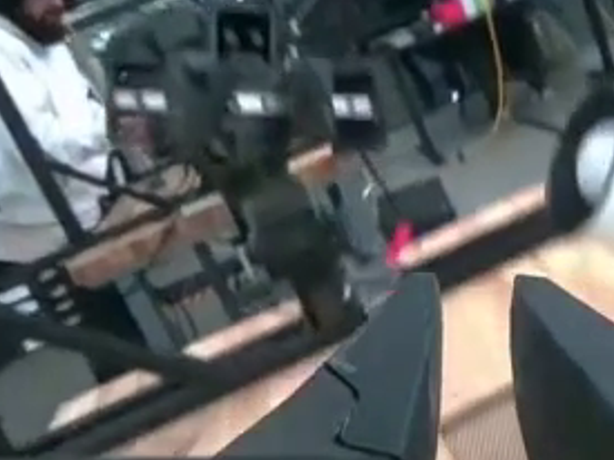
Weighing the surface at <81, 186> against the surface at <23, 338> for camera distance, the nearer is the surface at <23, 338>.
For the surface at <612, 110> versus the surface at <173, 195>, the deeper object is the surface at <173, 195>.
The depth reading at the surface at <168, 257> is 1.8 m.
